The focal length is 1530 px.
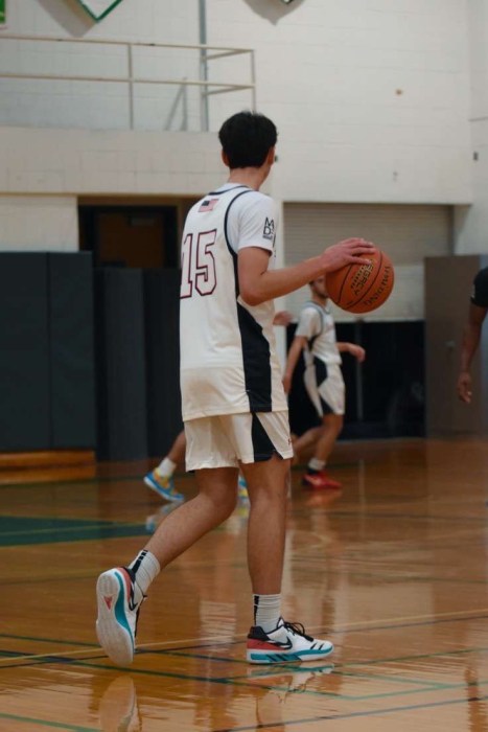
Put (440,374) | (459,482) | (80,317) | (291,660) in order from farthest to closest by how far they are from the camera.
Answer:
(440,374) > (80,317) > (459,482) > (291,660)

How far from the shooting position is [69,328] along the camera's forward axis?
59.8ft

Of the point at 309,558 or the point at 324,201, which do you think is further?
the point at 324,201

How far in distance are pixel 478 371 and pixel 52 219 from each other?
6757 mm

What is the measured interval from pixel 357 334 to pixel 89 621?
14.6 m

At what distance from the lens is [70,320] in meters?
18.2

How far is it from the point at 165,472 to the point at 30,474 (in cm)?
435

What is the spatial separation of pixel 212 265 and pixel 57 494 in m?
8.78

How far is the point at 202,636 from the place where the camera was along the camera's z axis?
22.2ft

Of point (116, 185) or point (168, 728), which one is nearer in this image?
point (168, 728)

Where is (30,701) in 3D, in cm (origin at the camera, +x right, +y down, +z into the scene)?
(-76, 119, 545)

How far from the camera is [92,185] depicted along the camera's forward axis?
18.3m

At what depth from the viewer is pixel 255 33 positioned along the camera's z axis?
20141 millimetres

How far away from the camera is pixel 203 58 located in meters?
19.6

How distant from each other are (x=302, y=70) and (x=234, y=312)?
14812 mm

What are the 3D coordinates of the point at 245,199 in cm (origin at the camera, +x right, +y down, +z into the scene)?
(0, -68, 622)

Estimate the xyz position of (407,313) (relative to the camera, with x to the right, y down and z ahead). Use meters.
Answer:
(2.35, -0.76, 22.16)

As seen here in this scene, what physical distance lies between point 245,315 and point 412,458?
468 inches

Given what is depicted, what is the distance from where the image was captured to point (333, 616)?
285 inches

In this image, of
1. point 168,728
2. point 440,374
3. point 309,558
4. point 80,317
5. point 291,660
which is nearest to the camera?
point 168,728

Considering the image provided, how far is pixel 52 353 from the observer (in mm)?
18203

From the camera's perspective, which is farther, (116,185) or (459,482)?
(116,185)

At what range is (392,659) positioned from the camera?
6.08 m
